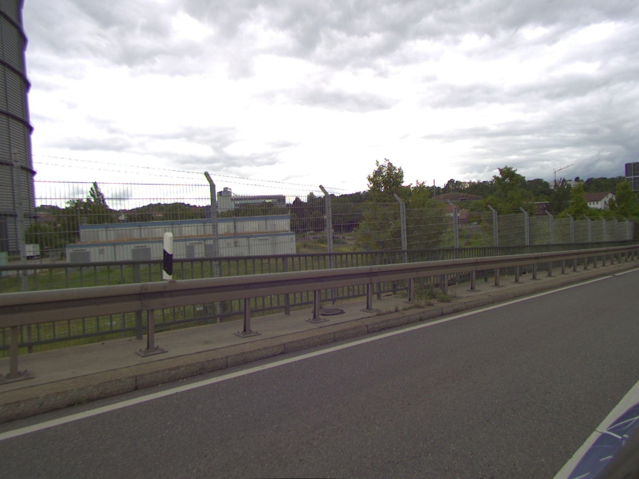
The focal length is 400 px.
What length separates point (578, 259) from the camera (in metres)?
15.5

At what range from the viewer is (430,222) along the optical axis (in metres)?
12.7

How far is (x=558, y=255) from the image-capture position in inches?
538

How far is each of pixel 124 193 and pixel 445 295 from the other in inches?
251

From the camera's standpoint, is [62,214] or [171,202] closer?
[62,214]

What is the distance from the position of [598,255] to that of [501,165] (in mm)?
5305

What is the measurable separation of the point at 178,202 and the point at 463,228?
8.46 metres

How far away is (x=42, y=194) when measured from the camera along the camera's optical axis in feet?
14.8

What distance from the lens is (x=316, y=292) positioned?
6.48 metres

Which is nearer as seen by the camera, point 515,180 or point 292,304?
point 515,180

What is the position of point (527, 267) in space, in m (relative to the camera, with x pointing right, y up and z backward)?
(7.13, -0.92, -14.03)

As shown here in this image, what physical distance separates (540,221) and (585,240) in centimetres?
289

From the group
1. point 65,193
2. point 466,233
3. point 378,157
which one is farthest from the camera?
point 378,157

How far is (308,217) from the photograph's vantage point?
7474mm

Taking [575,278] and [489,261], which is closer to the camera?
[489,261]

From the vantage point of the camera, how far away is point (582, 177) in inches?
899

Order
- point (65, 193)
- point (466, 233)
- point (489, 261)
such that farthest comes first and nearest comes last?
point (466, 233) → point (489, 261) → point (65, 193)

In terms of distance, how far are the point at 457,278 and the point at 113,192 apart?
8.64 meters

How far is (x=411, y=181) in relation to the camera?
1234 cm

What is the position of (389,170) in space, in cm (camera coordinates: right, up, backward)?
(214, 205, -1231)

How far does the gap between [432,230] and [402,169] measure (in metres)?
2.72

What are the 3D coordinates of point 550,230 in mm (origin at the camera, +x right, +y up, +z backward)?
(9026, 326, -16040)

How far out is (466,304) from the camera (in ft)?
27.5
